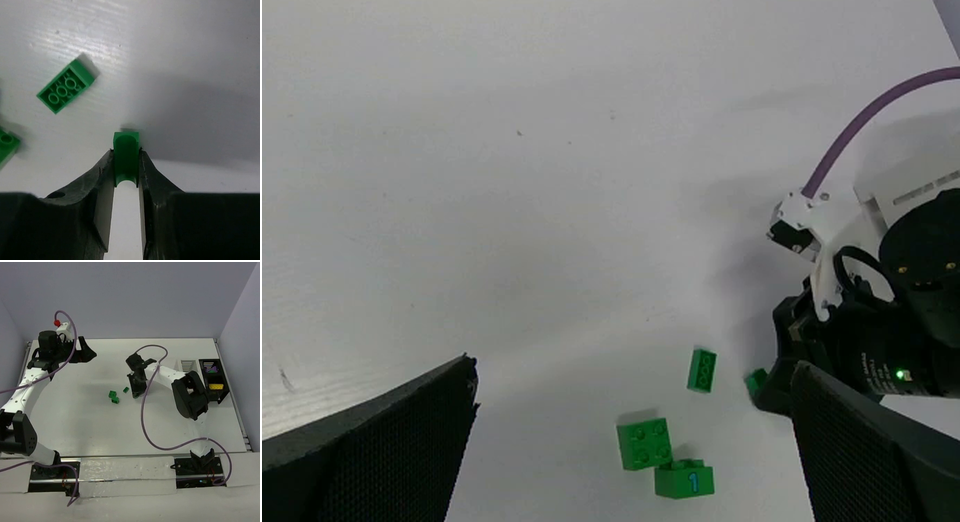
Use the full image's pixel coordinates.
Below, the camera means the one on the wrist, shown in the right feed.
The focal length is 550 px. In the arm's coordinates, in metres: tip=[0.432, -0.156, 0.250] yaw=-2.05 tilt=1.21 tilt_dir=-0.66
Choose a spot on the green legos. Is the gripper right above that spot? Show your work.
Green legos: at (645, 439)
Spot straight below the gripper: (492, 421)
Gap right in the image ≈ 0.103 m
Gap up in the image ≈ -0.009 m
Image right, in the arm's axes = (cos(yaw), sin(yaw)) = (cos(-2.05), sin(-2.05)) = (-0.461, -0.887)
Image up, in the arm's axes = (-sin(yaw), cos(yaw)) = (0.887, -0.461)
Move = gap right × image right + gap up × image up = 0.103 × (-0.461, -0.887) + (-0.009) × (0.887, -0.461) = (-0.055, -0.087) m
Target = tip + move = (0.432, -0.156) + (-0.055, -0.087) = (0.377, -0.243) m
Length of the move = √((-0.055)² + (-0.087)²) = 0.103 m
Lined up (within 0.02 m)? 0.103 ≥ 0.02, so no
